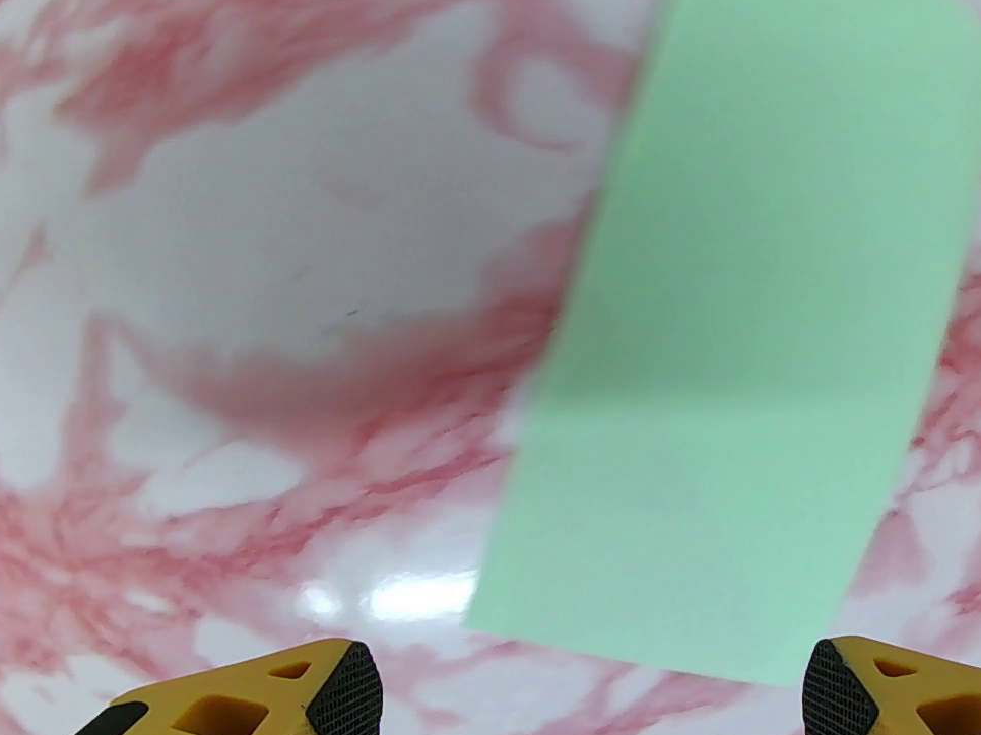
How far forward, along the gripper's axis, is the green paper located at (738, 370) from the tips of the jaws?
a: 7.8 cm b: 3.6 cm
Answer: a: 7.8 cm
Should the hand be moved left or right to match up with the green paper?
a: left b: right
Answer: b: right
